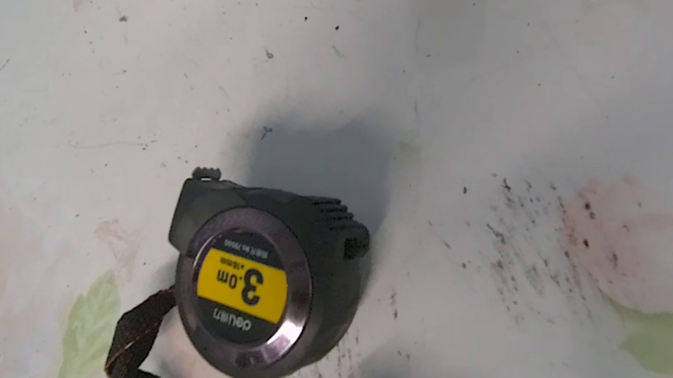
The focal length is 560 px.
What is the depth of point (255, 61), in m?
0.248
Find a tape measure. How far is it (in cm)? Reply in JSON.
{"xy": [273, 249], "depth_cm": 17.9}
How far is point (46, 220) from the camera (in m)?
0.272
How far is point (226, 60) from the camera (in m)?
0.254
